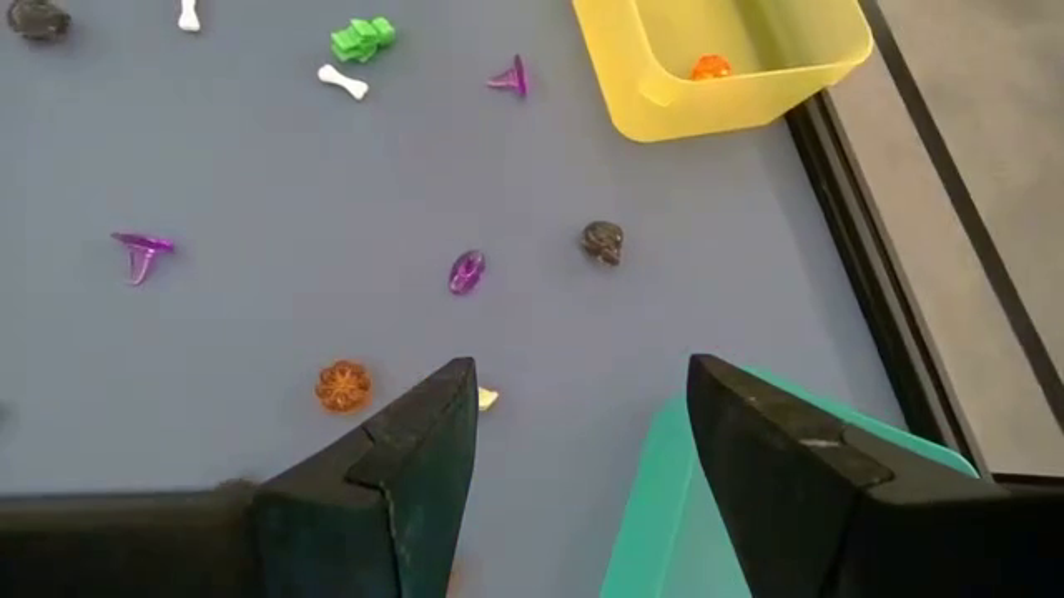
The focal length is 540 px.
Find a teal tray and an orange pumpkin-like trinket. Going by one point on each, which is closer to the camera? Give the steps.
Teal tray: at (667, 497), depth ≈ 21.5 cm
Orange pumpkin-like trinket: at (341, 386), depth ≈ 24.0 cm
Depths: 21.5 < 24.0
Closer: teal tray
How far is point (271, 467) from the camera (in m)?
0.232
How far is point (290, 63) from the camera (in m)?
0.282
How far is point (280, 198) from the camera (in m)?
0.263
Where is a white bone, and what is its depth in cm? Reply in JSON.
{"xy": [343, 82], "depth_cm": 28.0}
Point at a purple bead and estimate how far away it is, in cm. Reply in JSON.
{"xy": [466, 271], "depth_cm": 26.9}
